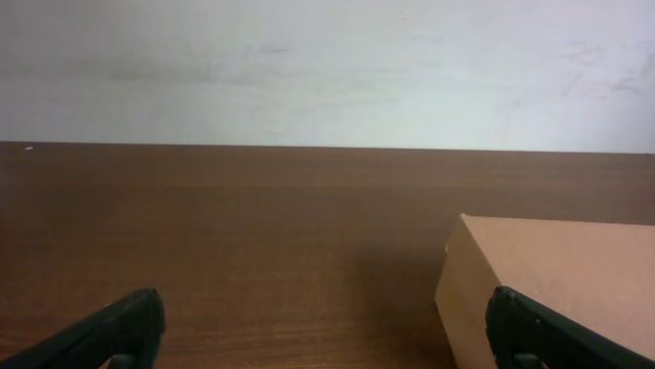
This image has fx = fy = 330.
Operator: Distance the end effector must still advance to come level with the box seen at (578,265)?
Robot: Approximately 0.112m.
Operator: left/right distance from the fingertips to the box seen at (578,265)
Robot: Right by 0.176m.
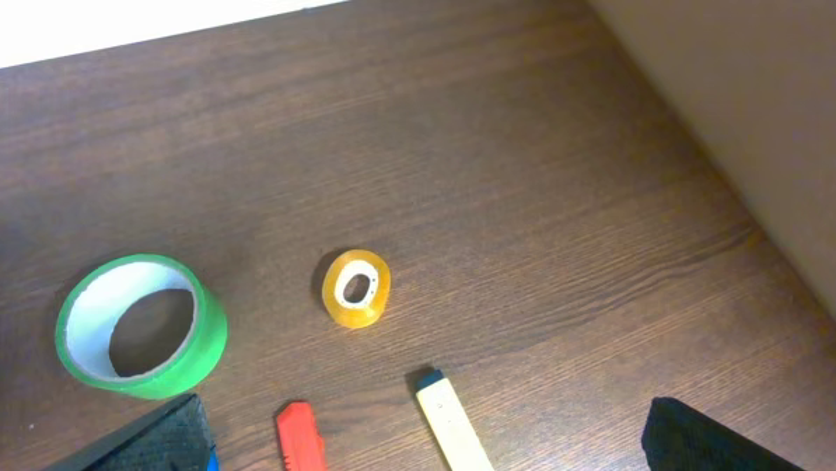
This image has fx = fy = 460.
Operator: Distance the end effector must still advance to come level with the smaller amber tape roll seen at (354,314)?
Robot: Approximately 0.218m.
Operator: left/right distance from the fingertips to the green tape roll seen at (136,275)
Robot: Left by 0.208m.
